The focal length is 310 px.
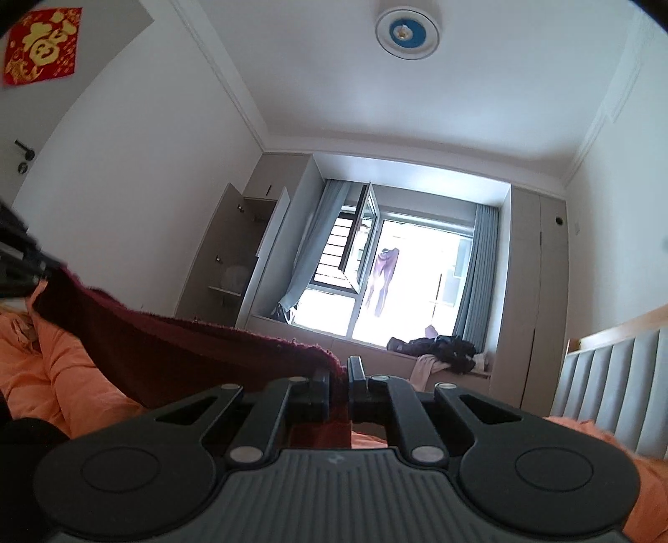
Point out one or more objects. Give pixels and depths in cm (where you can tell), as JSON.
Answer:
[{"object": "dark red garment", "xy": [167, 351]}, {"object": "open grey wardrobe", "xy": [234, 267], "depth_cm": 275.4}, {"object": "padded headboard", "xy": [606, 384]}]

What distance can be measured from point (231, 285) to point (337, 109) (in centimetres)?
183.1

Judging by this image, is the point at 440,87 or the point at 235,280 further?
the point at 235,280

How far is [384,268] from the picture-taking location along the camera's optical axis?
320.2 cm

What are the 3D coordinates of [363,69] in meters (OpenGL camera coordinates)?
(0.185, 1.643, -1.861)

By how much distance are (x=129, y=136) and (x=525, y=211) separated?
9.832 ft

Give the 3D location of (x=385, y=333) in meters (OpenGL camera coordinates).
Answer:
(0.450, -0.403, -2.919)

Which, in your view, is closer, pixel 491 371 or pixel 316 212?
pixel 491 371

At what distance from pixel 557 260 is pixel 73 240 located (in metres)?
3.37

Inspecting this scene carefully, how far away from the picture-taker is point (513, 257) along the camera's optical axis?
6.865ft

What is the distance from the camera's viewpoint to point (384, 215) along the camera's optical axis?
10.187 ft

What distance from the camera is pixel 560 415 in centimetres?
115.5

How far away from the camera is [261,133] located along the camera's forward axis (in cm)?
273.3

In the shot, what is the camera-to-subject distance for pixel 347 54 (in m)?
1.74

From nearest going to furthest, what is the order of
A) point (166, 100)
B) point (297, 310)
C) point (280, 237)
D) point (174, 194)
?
point (166, 100)
point (174, 194)
point (280, 237)
point (297, 310)

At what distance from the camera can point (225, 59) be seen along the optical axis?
6.192 feet

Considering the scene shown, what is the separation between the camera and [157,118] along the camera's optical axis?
161.9 cm

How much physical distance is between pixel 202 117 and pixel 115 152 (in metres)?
0.85
